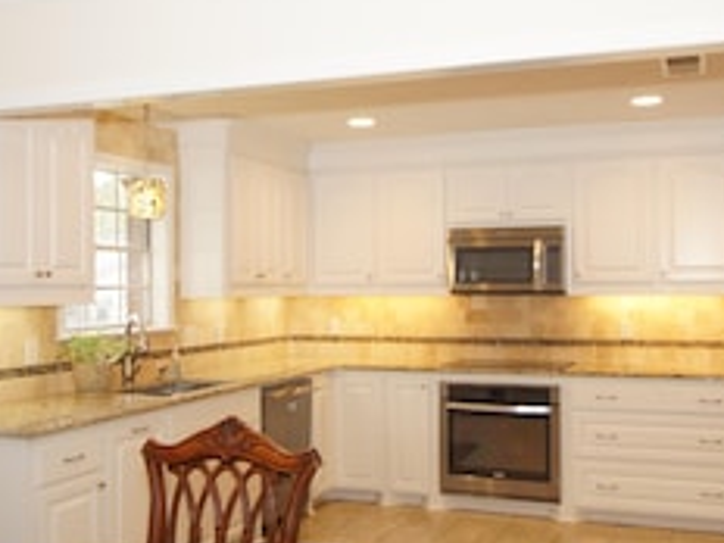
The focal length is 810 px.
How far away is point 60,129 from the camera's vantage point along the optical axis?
3.71m

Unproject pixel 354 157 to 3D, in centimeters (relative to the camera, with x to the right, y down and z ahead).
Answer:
(-5, -80, 578)

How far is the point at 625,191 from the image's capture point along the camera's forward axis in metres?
5.09

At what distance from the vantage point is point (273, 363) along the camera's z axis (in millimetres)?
5972

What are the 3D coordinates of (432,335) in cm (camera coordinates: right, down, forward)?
(52, 48, 596)

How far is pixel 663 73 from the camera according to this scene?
374cm

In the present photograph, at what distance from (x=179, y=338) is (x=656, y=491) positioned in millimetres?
3022

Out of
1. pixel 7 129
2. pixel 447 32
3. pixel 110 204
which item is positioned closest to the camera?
pixel 447 32

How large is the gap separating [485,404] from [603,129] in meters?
1.89

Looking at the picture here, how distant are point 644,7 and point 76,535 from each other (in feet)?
9.50

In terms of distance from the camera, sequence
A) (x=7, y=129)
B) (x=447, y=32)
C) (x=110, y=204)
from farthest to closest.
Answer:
(x=110, y=204) > (x=7, y=129) > (x=447, y=32)

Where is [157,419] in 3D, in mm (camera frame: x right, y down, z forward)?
(-962, 705, 3820)

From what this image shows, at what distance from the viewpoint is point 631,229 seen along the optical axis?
5.07 m

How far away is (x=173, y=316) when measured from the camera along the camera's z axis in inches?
197

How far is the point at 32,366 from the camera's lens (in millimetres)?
4008

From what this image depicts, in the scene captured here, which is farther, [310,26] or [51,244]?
[51,244]

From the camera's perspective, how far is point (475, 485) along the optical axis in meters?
5.13

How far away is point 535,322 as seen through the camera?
5692 millimetres

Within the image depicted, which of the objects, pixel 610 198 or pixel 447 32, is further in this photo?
pixel 610 198

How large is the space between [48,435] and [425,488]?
2759 millimetres

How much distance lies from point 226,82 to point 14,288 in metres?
1.52

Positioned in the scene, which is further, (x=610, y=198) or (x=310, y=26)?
(x=610, y=198)

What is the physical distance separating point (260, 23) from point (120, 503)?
220cm
